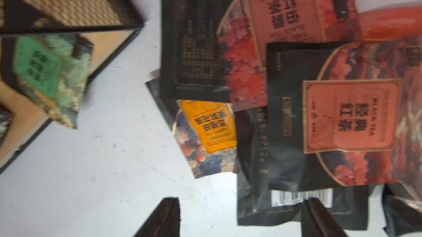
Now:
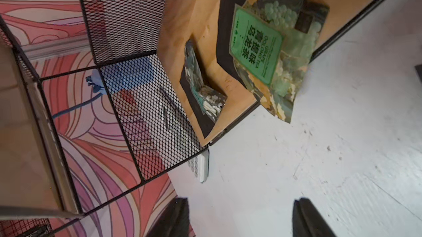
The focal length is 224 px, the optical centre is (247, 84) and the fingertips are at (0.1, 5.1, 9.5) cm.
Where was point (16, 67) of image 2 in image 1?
out of view
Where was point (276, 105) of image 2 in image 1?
[62, 115]
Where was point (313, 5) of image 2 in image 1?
[82, 41]
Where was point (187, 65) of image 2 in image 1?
out of view
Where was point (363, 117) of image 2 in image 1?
[131, 118]
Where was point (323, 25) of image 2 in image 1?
[92, 56]
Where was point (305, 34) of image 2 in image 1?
[79, 60]
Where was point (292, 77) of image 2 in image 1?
[73, 92]
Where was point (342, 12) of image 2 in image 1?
[102, 48]
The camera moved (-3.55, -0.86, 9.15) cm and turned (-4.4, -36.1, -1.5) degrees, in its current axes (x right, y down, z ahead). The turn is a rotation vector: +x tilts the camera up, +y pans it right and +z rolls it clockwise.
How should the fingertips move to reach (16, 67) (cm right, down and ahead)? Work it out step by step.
Same point in image 1: out of view, so can't triangulate
Depth by eye: about 21.7 cm
Right of the camera = (x - centre x) * depth / focal length = (16 - 247) * 21.7 / 224 = -22.4 cm
Down from the camera = (y - centre y) * depth / focal length = (67 - 84) * 21.7 / 224 = -1.6 cm
From the fingertips = (right, down, depth) - fingertips = (-22.4, -1.6, 21.7) - (0.1, 5.1, 9.5) = (-22.5, -6.7, 12.2) cm
If I closed now, would that point be between the fingertips? no
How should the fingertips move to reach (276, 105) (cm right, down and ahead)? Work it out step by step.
Same point in image 1: (62, 115)
Lens distortion: small
Without the rotation = (62, 115) rotated by (4.4, 36.1, 1.5) degrees = (234, 90)
Disparity in x = 234 - 276 = -42 px
Pixels from centre = 234 - 247 = -13 px
Depth = (focal length * move right - pixels from centre * move ahead) / disparity = (224 * (-3.55) - (-13) * 9.15) / (-42) = (-795.2 - (-118.95)) / (-42) = -676.25 / (-42) = 16.1 cm
Right of the camera = (x - centre x) * depth / focal length = (276 - 247) * 16.1 / 224 = 2.1 cm
Down from the camera = (y - centre y) * depth / focal length = (105 - 84) * 16.1 / 224 = 1.5 cm
From the fingertips = (right, down, depth) - fingertips = (2.1, 1.5, 16.1) - (0.1, 5.1, 9.5) = (2.0, -3.6, 6.6) cm
If I closed now, would that point be between the fingertips? no
